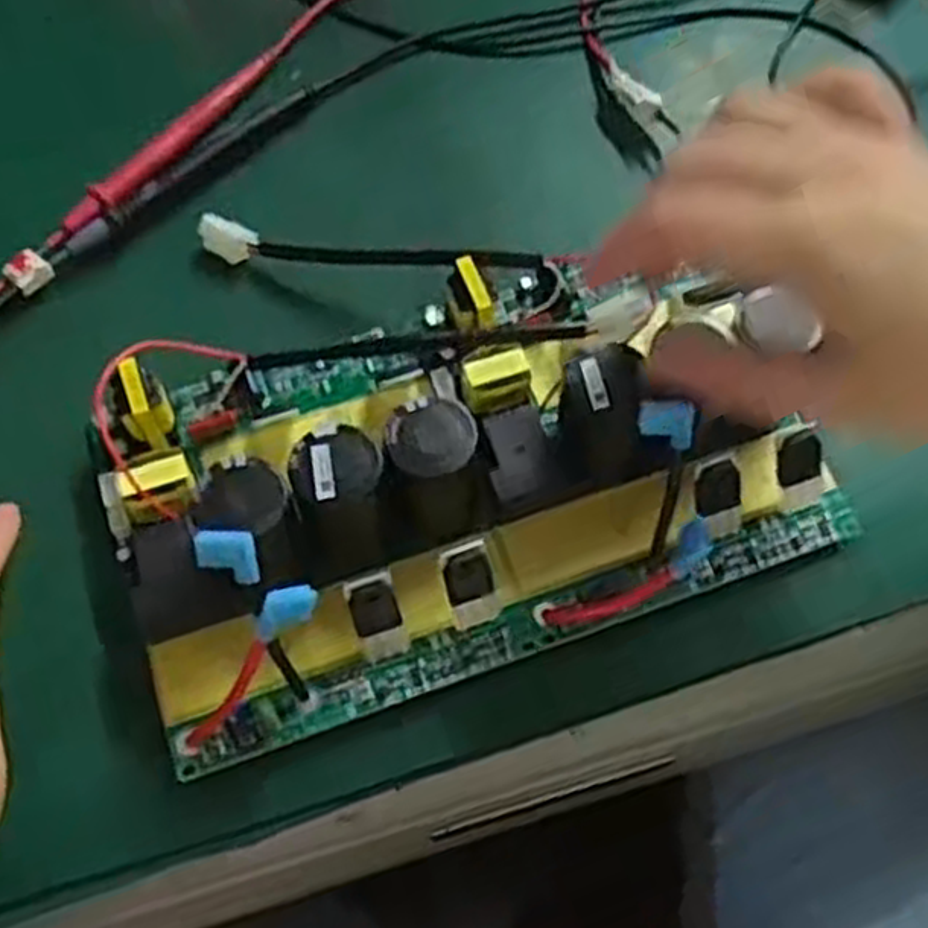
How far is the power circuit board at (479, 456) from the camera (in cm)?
36.3
